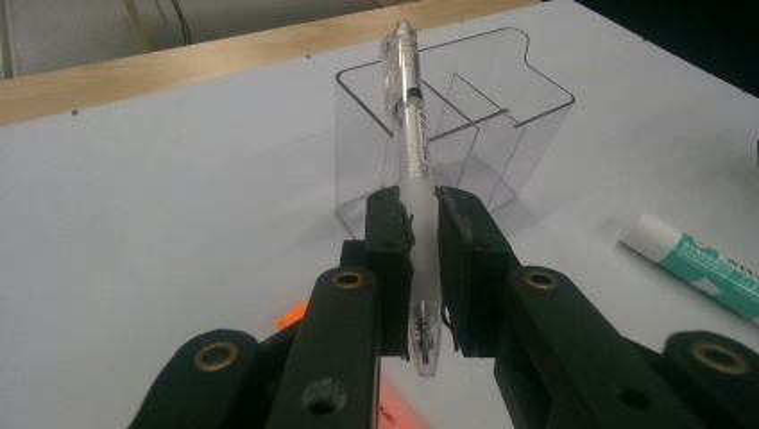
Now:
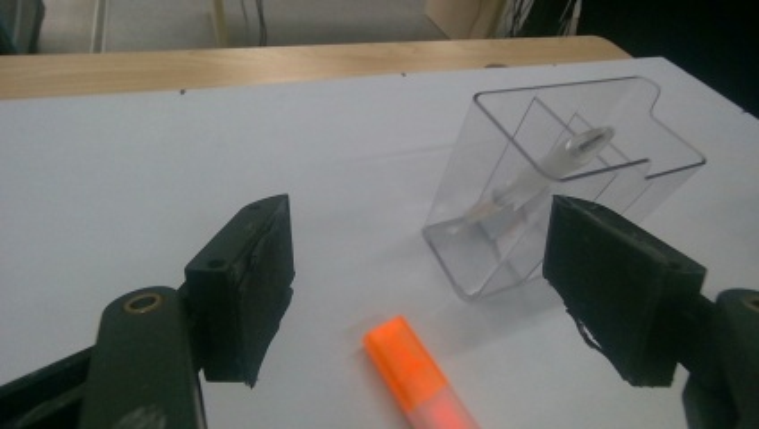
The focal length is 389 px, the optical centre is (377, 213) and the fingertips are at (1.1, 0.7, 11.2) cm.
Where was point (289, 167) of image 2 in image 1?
[197, 168]
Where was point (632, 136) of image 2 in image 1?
[514, 86]
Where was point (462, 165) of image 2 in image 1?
[346, 144]
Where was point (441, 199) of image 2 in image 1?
[341, 179]
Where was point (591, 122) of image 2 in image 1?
[471, 79]
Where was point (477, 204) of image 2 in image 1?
[382, 177]
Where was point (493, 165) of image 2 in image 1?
[383, 141]
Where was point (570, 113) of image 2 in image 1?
[450, 73]
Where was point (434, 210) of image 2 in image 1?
[339, 190]
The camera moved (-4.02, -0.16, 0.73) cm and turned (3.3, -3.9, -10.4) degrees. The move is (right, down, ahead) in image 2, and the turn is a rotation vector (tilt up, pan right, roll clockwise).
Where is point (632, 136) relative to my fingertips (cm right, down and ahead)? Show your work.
Match in image 1: (514, 86)
Lens distortion: small
With the camera's turn undone = (514, 86) rotated by (-3.3, 3.9, 10.4) degrees = (561, 136)
Parallax in x = 561 − 632 = -71 px
Pixels from centre = 561 − 377 = 184 px
Depth = (focal length × move right − pixels from centre × move ahead) ÷ parallax = (389 × (-4.02) − 184 × 0.73) ÷ (-71) = (-1563.78 − 134.32) ÷ (-71) = -1698.1 ÷ (-71) = 23.9 cm
Right of the camera ≈ 15.9 cm
Down from the camera ≈ -4.8 cm
Offset = (right, down, depth) − fingertips = (15.9, -4.8, 23.9) − (1.1, 0.7, 11.2) = (14.8, -5.5, 12.7) cm
Between the fingers? no
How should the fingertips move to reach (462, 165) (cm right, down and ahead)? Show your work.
Match in image 1: (346, 144)
Lens distortion: small
With the camera's turn undone = (346, 144) rotated by (-3.3, 3.9, 10.4) degrees = (383, 165)
Parallax in x = 383 − 462 = -79 px
Pixels from centre = 383 − 377 = 6 px
Depth = (focal length × move right − pixels from centre × move ahead) ÷ parallax = (389 × (-4.02) − 6 × 0.73) ÷ (-79) = (-1563.78 − 4.38) ÷ (-79) = -1568.16 ÷ (-79) = 19.9 cm
Right of the camera = (x − centre x) × depth ÷ focal length = (462 − 377) × 19.9 ÷ 389 = 4.3 cm
Down from the camera = (y − centre y) × depth ÷ focal length = (165 − 213) × 19.9 ÷ 389 = -2.5 cm
Offset = (right, down, depth) − fingertips = (4.3, -2.5, 19.9) − (1.1, 0.7, 11.2) = (3.2, -3.2, 8.7) cm
Between the fingers? no
